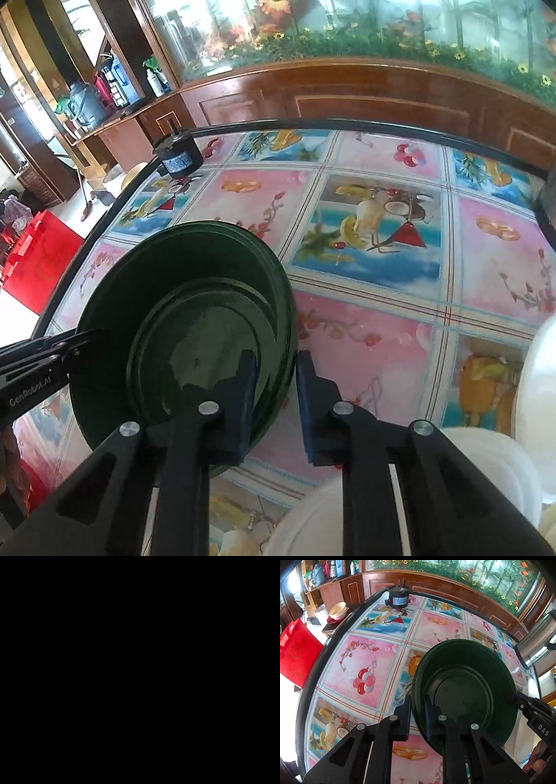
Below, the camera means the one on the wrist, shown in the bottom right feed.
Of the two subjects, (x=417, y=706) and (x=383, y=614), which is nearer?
(x=417, y=706)

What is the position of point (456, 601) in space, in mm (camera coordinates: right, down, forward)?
(380, -681, 790)

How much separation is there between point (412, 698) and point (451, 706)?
0.267ft

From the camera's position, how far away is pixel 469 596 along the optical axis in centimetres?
69.9

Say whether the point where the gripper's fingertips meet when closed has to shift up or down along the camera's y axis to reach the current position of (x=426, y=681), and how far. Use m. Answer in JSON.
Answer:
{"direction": "up", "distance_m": 0.022}

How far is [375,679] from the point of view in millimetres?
167

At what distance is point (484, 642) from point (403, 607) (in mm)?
258

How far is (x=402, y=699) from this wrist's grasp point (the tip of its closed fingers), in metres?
0.037

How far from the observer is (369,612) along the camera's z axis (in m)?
0.241

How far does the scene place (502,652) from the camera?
0.846ft

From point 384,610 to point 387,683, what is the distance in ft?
0.691

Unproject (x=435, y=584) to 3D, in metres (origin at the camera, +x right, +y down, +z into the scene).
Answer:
(0.170, -0.775, 0.686)

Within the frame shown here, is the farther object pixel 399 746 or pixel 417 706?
pixel 399 746

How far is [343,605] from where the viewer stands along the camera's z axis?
51.7cm

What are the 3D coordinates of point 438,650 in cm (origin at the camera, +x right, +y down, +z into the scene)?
(3.0, -3.0, 14.2)

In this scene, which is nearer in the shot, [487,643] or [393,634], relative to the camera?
[393,634]

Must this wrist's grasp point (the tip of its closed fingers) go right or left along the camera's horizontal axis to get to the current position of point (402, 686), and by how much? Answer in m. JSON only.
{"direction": "left", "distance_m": 0.023}

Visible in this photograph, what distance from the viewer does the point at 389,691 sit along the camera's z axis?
0.533 feet

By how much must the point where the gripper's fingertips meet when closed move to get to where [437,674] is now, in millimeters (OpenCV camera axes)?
(33, -32, 39)

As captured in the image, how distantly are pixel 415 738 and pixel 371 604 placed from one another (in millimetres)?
365

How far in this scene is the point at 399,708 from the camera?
9.5 cm

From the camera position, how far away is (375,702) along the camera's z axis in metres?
0.151

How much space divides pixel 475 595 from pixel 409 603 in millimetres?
834

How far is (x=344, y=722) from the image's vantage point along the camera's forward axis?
0.127 meters

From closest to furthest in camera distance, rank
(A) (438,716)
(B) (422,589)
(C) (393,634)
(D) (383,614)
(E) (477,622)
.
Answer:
(A) (438,716) < (C) (393,634) < (D) (383,614) < (E) (477,622) < (B) (422,589)

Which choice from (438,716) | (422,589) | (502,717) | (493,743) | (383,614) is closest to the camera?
(493,743)

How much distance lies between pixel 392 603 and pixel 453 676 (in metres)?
0.249
